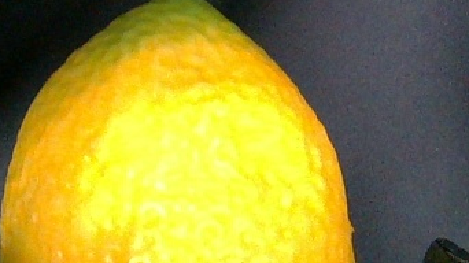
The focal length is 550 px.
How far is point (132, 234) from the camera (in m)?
0.072
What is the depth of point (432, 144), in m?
0.130
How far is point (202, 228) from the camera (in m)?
0.071
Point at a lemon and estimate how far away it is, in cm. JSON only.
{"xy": [183, 210], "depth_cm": 7.1}
